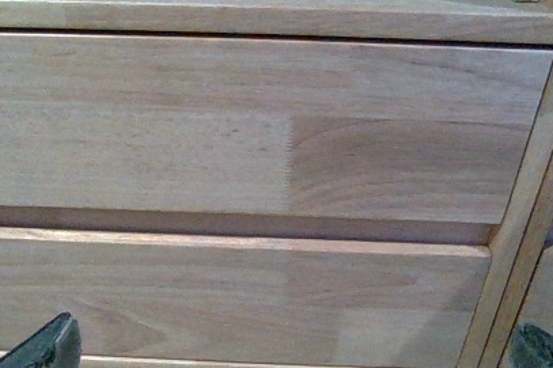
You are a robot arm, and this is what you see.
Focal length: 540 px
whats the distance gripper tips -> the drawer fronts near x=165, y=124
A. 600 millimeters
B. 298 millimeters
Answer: B
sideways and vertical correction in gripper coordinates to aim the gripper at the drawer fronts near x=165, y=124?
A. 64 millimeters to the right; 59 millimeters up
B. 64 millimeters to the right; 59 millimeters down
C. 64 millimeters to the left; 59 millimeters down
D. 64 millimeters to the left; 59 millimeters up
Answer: C
